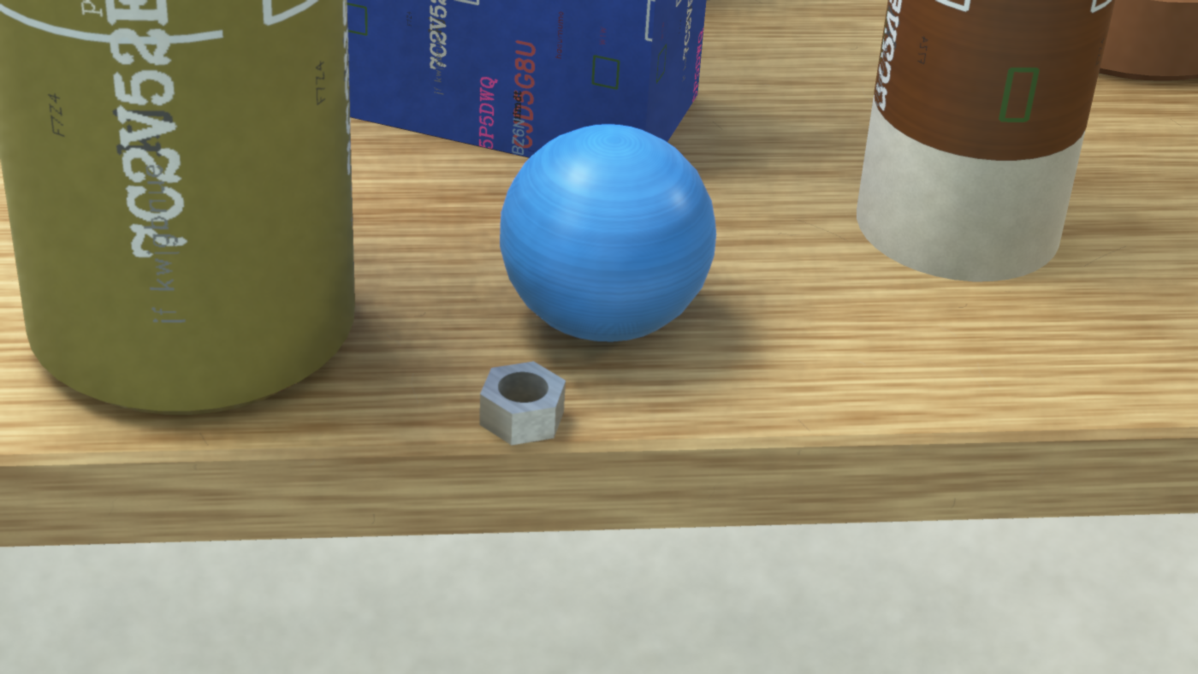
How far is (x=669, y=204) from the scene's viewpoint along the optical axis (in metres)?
0.49

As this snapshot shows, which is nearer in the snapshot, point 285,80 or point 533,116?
point 285,80

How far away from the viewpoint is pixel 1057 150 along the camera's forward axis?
0.54 m

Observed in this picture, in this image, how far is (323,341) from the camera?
49.9cm

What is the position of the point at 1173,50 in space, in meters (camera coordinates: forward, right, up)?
(0.651, 0.189, 0.094)

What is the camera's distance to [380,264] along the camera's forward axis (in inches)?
21.70

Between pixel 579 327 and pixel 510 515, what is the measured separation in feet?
0.17

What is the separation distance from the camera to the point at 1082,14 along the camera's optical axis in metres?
0.52

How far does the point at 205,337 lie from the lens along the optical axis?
47.4cm

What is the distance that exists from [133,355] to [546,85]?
165 millimetres

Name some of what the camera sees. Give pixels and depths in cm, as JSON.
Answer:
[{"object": "ball", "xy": [607, 233], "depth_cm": 49.0}]

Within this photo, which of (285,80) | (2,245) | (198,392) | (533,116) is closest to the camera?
(285,80)

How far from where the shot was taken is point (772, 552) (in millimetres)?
1775

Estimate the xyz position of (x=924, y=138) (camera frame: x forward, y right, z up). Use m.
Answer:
(0.540, 0.089, 0.054)

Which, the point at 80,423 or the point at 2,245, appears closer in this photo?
the point at 80,423

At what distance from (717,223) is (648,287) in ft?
0.28

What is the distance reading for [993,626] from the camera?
5.621ft

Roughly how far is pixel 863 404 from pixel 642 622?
1206 millimetres
